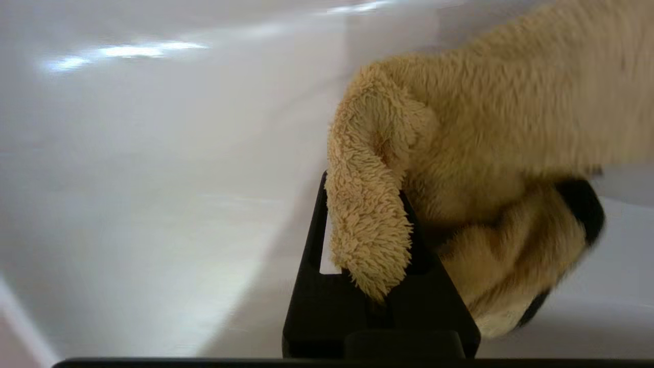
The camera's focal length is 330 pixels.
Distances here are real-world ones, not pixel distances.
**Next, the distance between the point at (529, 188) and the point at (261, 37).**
About 5.3 inches

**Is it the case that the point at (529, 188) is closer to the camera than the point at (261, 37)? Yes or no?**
Yes

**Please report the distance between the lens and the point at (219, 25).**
About 6.2 inches

